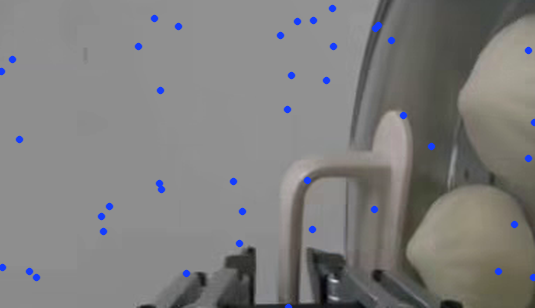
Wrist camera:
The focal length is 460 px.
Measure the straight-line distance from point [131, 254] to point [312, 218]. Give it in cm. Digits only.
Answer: 19.8
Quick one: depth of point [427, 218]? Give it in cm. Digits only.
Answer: 28.0
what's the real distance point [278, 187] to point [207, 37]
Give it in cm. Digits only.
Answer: 17.1
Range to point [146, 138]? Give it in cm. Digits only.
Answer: 47.7
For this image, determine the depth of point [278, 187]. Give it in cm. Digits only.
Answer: 49.0
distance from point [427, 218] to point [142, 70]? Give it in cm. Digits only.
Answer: 32.1
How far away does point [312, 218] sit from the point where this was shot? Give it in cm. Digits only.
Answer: 50.0
